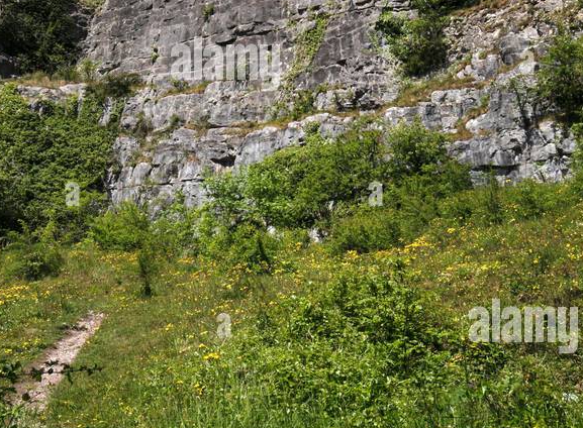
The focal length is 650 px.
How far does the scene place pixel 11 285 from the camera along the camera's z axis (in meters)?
22.4

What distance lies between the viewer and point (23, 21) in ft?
135

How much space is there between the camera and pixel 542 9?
2819 centimetres

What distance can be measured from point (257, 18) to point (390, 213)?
18.9m

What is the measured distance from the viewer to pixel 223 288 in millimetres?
17886

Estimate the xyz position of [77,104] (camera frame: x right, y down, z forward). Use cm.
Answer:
(-1300, -658, 3793)

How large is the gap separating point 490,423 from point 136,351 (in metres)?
8.73

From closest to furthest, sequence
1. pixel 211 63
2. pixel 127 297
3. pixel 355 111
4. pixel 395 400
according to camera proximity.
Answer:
1. pixel 395 400
2. pixel 127 297
3. pixel 355 111
4. pixel 211 63

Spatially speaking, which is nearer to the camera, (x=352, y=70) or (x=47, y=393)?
(x=47, y=393)

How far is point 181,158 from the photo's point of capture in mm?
33027

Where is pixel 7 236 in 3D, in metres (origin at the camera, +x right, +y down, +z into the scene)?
(-14.70, 1.18, 32.99)

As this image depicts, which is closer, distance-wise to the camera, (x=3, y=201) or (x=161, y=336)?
(x=161, y=336)

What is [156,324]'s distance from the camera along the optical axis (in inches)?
620

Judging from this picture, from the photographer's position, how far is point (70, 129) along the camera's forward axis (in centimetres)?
3690

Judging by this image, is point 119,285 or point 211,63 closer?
point 119,285

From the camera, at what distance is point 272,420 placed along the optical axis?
6.78m

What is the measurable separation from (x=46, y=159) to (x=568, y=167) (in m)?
26.5

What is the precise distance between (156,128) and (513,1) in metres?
19.4

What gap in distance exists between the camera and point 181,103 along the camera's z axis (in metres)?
35.8

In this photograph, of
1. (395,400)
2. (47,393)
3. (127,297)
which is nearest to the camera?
(395,400)

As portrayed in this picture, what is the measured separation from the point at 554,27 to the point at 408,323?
21364 millimetres

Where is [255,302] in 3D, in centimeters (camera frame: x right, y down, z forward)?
(-89, 196, 1540)

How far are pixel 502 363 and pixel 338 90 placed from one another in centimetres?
2451
